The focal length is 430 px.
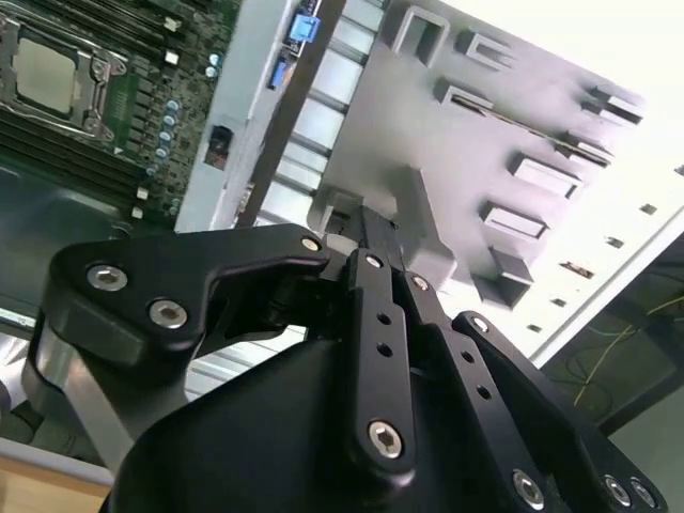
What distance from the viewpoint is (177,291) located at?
80 mm

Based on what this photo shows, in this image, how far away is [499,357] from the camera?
11.1cm

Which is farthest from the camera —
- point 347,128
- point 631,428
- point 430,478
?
point 631,428

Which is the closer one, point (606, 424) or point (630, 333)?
point (630, 333)

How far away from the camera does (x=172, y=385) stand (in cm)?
7.5

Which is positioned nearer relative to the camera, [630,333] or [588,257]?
[588,257]

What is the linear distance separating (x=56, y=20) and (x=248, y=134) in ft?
0.70

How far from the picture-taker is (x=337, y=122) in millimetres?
345

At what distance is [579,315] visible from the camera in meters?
0.44

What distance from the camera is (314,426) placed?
70 millimetres

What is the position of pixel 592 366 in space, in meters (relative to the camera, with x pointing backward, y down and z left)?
(-1.559, 0.419, -0.937)

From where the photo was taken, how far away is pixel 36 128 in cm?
33.6

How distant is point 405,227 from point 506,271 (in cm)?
12.5

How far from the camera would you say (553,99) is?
322 millimetres

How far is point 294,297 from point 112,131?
30.3cm

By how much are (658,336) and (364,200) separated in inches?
61.63

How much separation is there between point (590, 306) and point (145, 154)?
0.45m

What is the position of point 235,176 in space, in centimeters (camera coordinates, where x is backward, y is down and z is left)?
(-21.8, -3.9, 5.4)

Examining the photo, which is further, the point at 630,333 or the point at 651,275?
the point at 630,333

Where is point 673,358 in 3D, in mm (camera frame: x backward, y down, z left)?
(-1467, 369, -1168)

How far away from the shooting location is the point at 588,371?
157.6 cm

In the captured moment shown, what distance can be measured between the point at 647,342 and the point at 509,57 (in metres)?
1.60

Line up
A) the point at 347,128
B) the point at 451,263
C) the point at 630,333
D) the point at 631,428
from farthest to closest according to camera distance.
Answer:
the point at 631,428
the point at 630,333
the point at 347,128
the point at 451,263
